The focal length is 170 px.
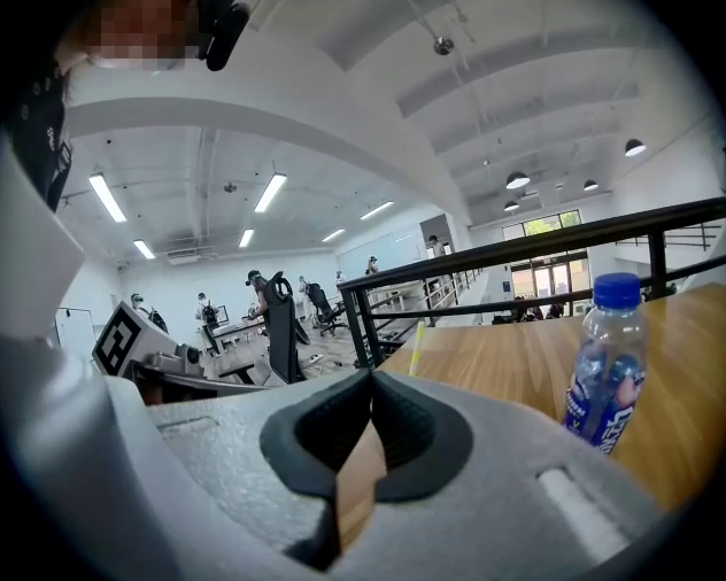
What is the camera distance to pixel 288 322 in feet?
2.66

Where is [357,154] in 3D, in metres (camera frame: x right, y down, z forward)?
(-0.056, -1.316, 1.429)

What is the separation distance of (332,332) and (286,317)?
318.3 cm

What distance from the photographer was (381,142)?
164.7cm

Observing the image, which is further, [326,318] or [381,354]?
[326,318]

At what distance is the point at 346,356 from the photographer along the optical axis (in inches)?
99.89

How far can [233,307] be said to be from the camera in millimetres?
5065

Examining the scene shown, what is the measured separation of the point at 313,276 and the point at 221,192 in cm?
399.1

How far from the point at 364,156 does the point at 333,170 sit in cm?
268.0

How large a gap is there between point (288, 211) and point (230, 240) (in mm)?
2392

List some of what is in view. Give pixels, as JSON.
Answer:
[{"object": "straw", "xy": [416, 347]}, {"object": "bottle", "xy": [602, 373]}]

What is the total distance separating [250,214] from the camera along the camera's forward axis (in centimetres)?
438.5

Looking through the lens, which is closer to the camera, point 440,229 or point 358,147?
point 358,147

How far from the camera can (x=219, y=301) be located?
15.695 ft

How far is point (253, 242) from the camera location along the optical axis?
18.067 feet

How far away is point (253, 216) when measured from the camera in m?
4.52

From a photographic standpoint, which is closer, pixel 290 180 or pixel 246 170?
pixel 246 170

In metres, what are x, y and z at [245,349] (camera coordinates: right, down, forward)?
(-3.070, 1.549, 3.958)
